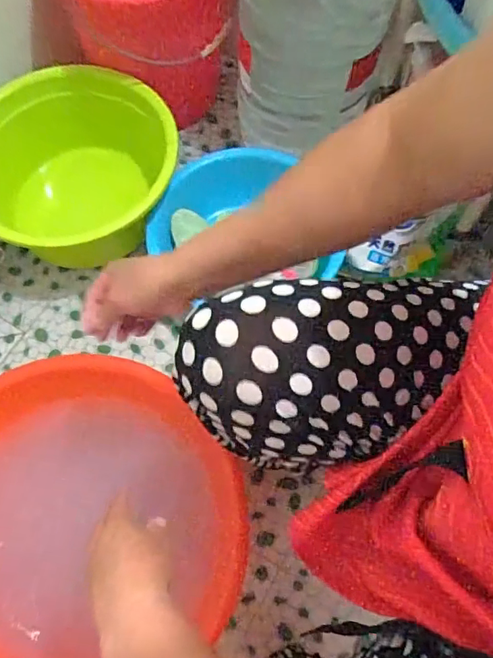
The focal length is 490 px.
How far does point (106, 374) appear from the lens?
0.727m

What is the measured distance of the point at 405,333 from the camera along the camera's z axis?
38.3cm

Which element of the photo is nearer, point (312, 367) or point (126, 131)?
point (312, 367)

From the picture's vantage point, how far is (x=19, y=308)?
0.930 m

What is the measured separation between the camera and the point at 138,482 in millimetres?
755

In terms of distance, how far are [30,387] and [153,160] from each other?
22.73 inches

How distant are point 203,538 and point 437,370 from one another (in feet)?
1.649

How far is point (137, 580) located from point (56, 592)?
1.442 ft

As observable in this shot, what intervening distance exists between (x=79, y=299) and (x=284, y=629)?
0.667 m

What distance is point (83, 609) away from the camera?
2.150ft

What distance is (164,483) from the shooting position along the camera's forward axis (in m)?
0.761

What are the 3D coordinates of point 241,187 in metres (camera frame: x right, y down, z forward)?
(-0.013, -0.267, 0.995)

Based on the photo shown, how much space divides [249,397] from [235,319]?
5.5cm

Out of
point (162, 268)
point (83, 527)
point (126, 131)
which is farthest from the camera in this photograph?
point (126, 131)

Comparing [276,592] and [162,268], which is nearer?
[162,268]

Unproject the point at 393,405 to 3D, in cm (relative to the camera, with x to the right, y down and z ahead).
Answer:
(11.2, 6.1, 38.0)

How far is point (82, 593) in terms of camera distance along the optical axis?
66.9cm

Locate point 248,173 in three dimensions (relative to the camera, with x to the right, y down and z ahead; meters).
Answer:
(0.001, -0.289, 0.981)

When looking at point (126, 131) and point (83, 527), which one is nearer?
point (83, 527)

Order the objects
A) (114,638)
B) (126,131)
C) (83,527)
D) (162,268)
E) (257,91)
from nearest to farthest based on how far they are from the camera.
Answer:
1. (114,638)
2. (162,268)
3. (83,527)
4. (257,91)
5. (126,131)

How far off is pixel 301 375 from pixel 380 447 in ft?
0.374

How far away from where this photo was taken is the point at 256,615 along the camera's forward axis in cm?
69.5

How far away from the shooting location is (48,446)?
719 mm
